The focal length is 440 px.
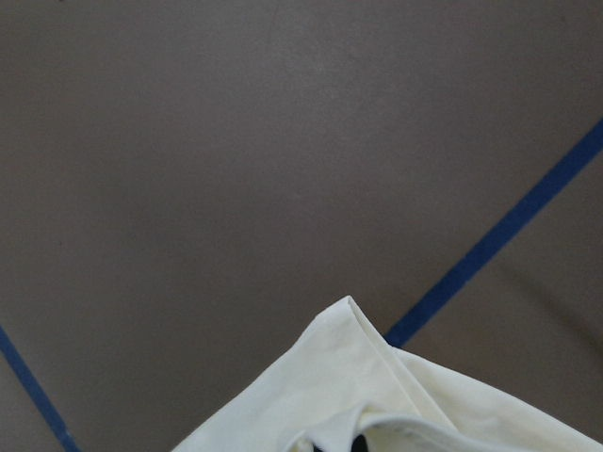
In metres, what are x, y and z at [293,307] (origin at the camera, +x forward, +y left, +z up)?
(0.239, 0.005, -0.045)

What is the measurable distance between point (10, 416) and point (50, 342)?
56 mm

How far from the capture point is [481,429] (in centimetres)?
19.6

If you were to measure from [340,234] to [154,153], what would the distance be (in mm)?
132

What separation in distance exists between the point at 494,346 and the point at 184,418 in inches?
6.78

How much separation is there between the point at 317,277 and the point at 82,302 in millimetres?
155

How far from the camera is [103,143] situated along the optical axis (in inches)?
11.38

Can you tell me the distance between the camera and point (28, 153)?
1.001ft

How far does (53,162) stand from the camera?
29.8cm

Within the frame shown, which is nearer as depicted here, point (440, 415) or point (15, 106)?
point (440, 415)

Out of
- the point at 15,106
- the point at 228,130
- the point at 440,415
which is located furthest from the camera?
the point at 15,106

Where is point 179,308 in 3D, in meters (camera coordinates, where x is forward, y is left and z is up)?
(0.259, 0.073, -0.050)

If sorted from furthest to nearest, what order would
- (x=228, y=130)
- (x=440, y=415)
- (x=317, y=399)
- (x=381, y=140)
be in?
(x=228, y=130)
(x=381, y=140)
(x=317, y=399)
(x=440, y=415)

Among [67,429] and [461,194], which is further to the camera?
[67,429]

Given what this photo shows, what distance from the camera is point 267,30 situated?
0.266 m

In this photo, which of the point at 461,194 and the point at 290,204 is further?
the point at 290,204

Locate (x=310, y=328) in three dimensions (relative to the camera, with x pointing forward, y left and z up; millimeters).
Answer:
(229, -4, -54)

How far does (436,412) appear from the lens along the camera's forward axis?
0.647 feet

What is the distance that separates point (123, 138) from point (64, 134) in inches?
1.92

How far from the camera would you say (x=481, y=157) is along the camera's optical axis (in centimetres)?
22.3

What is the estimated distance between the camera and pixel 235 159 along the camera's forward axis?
26.1 cm

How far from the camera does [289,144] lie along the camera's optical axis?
0.829 feet

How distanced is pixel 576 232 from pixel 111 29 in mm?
310
